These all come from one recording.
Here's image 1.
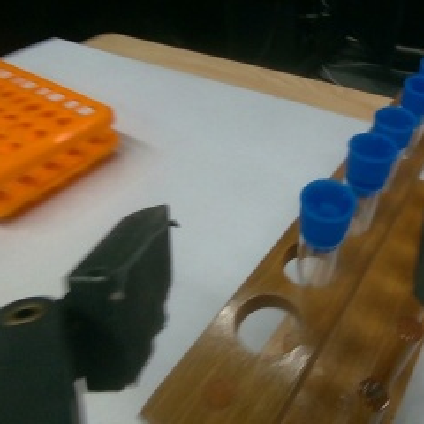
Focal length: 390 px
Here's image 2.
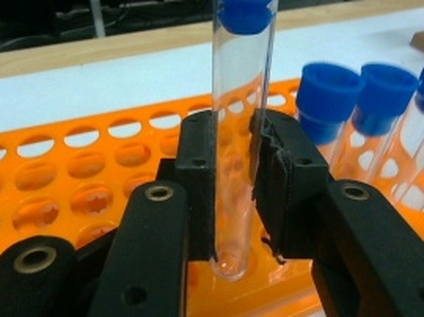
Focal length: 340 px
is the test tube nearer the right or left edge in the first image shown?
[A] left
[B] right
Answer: B
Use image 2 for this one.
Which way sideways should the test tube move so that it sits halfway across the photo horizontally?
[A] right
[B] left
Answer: B
